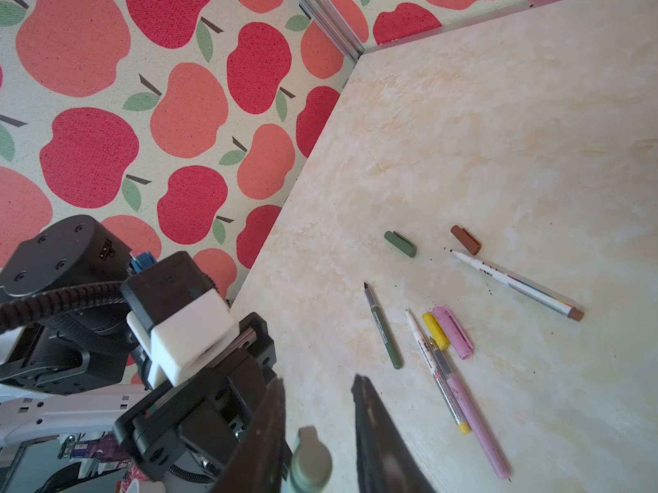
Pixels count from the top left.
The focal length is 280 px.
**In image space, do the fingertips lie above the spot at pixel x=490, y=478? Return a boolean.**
true

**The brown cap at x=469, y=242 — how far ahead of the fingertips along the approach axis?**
around 225 mm

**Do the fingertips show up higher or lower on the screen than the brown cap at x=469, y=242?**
lower

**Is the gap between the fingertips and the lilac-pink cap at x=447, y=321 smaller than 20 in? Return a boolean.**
true

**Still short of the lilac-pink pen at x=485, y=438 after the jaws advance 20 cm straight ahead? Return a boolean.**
false

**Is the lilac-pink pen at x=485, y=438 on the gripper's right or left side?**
right

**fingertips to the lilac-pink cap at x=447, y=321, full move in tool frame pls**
149 mm to the right; 136 mm down; 174 mm forward

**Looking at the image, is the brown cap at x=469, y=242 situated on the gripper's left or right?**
right

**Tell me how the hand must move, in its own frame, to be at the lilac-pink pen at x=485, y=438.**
155 mm to the right; 184 mm down; 83 mm forward

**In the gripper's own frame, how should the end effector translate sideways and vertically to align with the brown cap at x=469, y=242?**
182 mm to the right; 68 mm down

